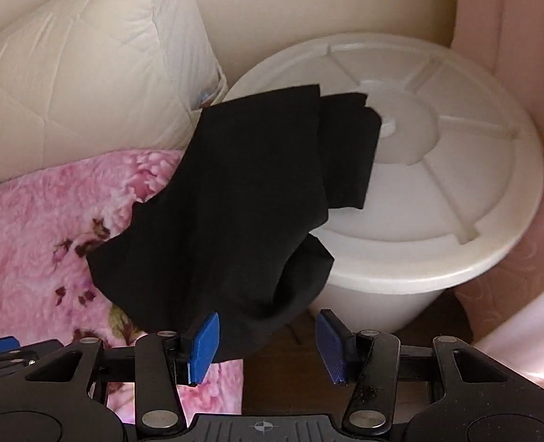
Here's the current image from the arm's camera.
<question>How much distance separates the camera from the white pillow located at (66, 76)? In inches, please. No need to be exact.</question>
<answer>18</answer>
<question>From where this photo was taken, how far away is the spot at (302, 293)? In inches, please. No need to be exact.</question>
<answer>11</answer>
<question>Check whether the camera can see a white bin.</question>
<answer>yes</answer>
